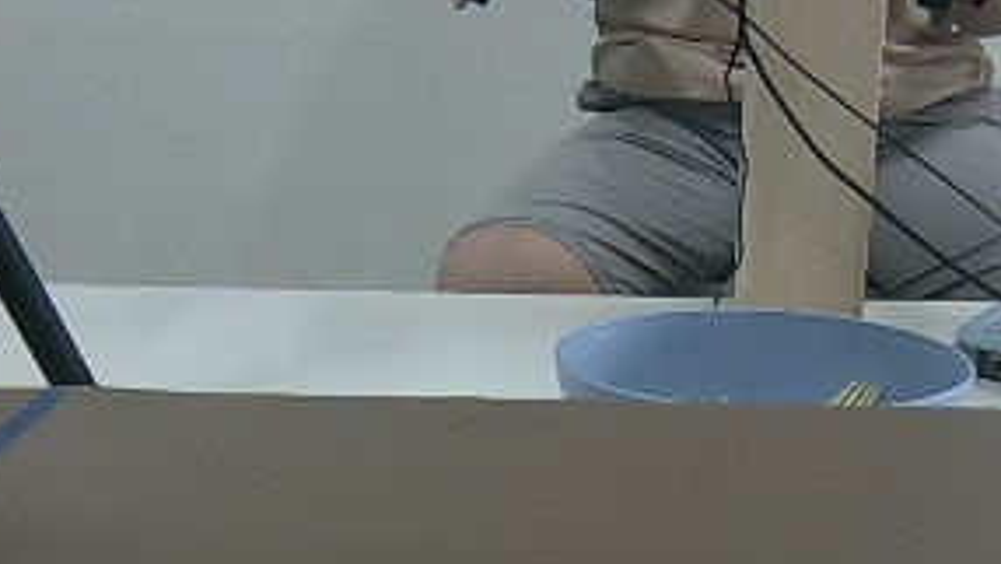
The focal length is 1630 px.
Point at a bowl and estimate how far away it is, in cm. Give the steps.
Position in the image: (694, 355)
Endpoints: (558, 357), (960, 357)
Size in the image = 960 - 558 = 402 px
Real size ≈ 19.5 cm
Distance from the camera = focal length × real size / size in the image = 1630 × 19.5 / 402 = 79.1 cm
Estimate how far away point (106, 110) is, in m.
2.431
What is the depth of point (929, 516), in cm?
54.6
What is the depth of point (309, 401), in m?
0.664
